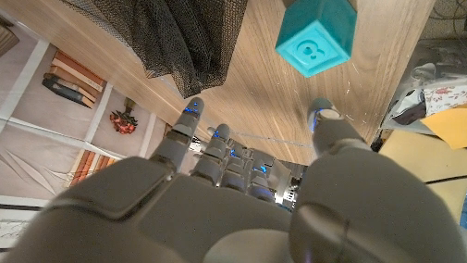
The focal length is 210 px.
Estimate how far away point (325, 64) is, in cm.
21.2
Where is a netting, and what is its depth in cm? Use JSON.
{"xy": [169, 8], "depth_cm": 25.7}
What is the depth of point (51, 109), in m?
0.514
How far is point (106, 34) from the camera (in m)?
0.395
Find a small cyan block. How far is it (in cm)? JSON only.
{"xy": [315, 39], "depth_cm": 18.9}
